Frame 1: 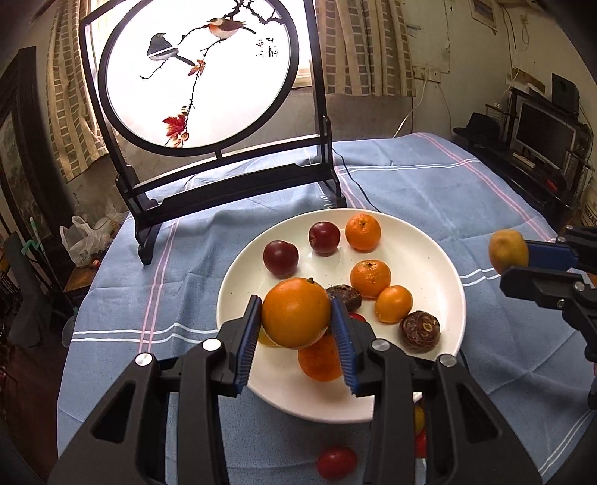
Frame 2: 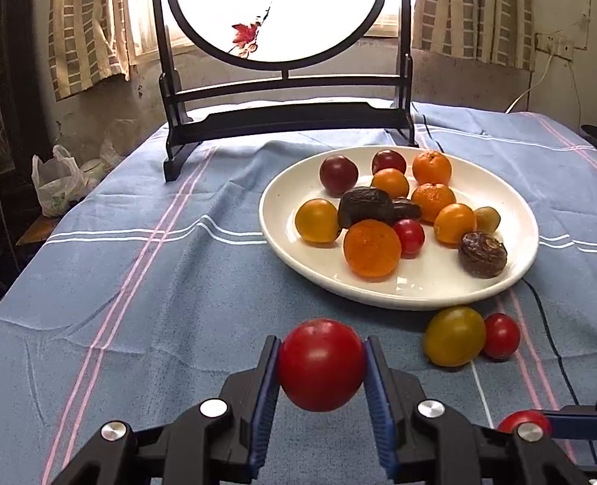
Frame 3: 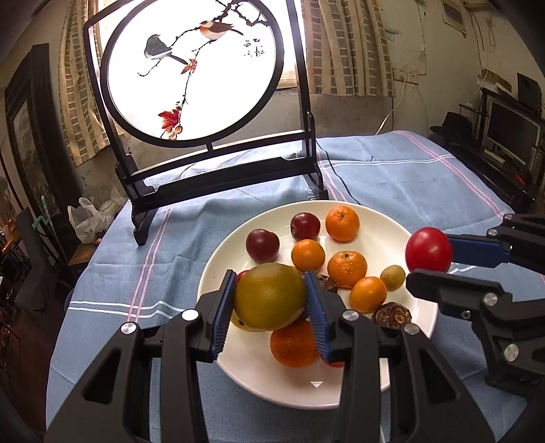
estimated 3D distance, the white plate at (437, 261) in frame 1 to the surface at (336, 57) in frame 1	85.4 centimetres.
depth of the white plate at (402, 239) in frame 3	22.1 centimetres.
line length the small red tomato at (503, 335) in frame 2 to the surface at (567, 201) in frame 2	30.8 centimetres.
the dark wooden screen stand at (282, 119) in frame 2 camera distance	46.6 centimetres.
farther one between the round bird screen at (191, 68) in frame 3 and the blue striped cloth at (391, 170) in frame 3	The blue striped cloth.
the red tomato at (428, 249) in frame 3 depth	8.3 centimetres.
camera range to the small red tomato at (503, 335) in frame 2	17.5 centimetres.
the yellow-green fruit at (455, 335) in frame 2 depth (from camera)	17.4 centimetres.
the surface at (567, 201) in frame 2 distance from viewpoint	33.8 centimetres.
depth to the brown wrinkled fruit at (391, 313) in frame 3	15.3 centimetres.
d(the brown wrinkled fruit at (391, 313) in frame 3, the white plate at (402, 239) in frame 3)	10.7 centimetres.
